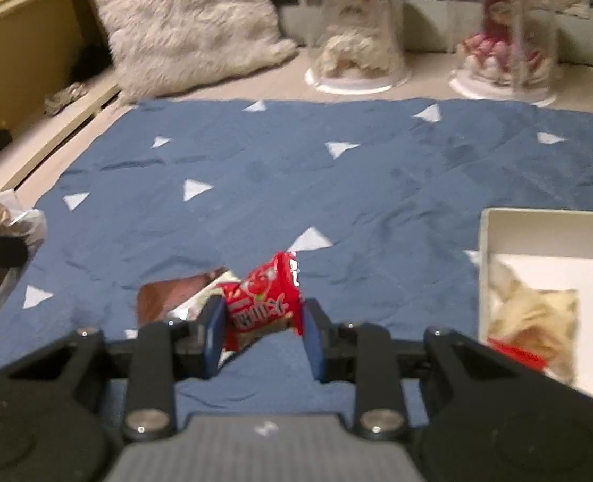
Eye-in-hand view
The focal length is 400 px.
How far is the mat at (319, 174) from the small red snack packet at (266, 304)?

33.7 centimeters

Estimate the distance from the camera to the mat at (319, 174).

45.5 centimeters

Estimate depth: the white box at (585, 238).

28.7 centimeters

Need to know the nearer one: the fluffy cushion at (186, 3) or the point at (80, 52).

the fluffy cushion at (186, 3)

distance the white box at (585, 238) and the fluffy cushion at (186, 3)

69.7 centimeters

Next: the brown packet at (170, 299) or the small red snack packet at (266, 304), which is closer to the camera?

the small red snack packet

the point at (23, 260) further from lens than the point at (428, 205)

no

